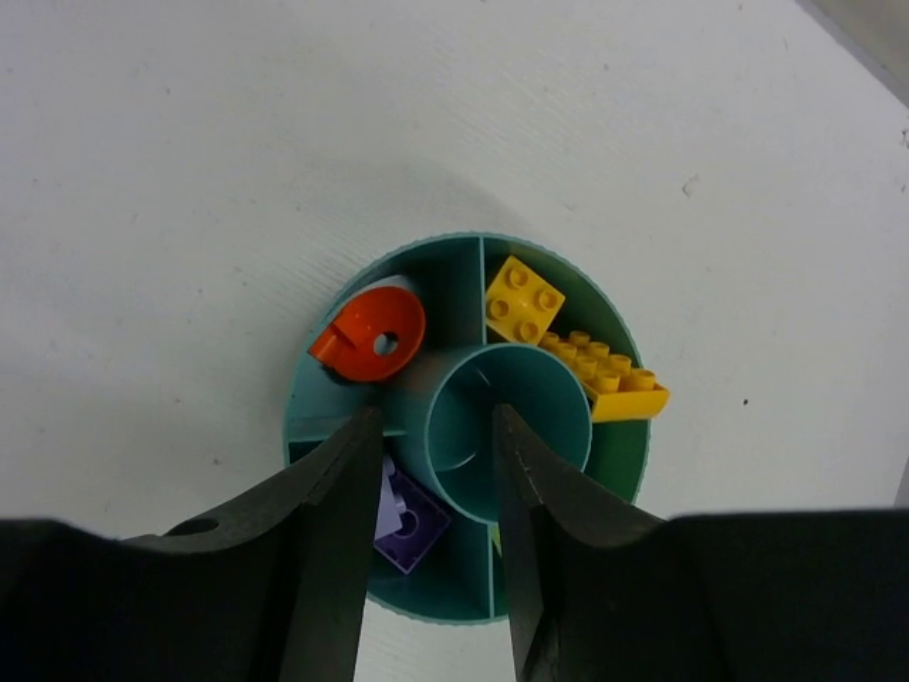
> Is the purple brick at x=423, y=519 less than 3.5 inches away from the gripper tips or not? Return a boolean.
False
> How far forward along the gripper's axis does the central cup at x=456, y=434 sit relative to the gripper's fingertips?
65 millimeters
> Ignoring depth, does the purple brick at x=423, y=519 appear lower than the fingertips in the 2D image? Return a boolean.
True
